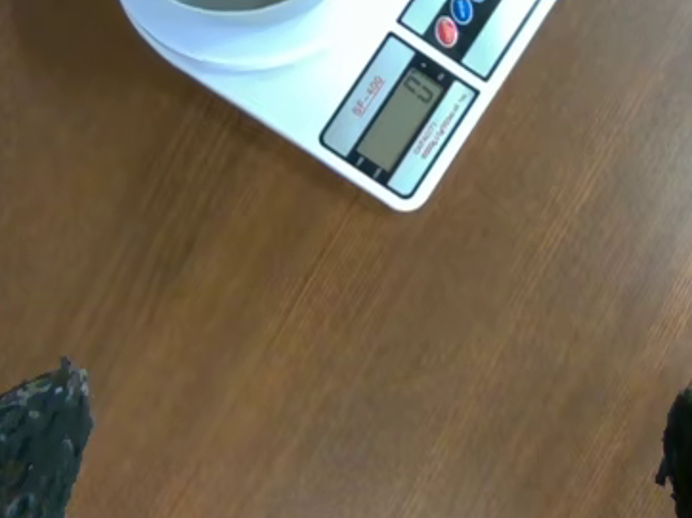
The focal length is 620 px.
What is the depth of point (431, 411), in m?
0.317
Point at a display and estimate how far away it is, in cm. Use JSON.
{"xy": [383, 144], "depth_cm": 31.4}
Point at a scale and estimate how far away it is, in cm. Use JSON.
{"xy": [410, 43], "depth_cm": 31.7}
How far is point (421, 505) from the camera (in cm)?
31.2
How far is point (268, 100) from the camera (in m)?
0.311
